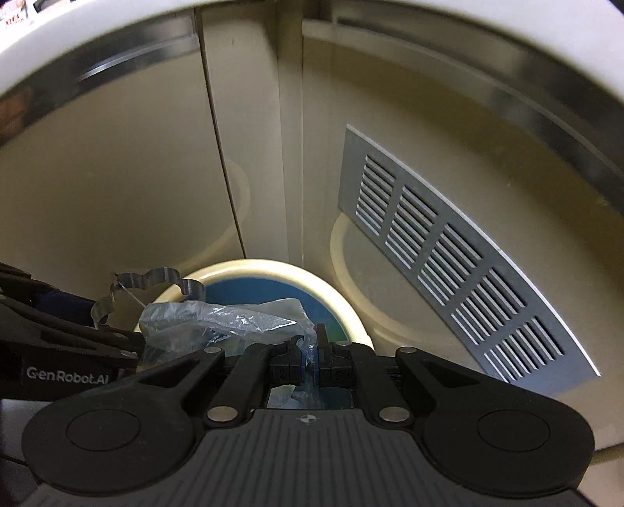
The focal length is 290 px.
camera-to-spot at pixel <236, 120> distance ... 251 millimetres.
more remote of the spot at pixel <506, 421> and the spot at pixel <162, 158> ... The spot at pixel <162, 158>.
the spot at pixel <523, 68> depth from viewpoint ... 72 millimetres.
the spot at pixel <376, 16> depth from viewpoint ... 115 millimetres.
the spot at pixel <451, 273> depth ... 172 millimetres.
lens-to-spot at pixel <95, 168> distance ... 194 millimetres.
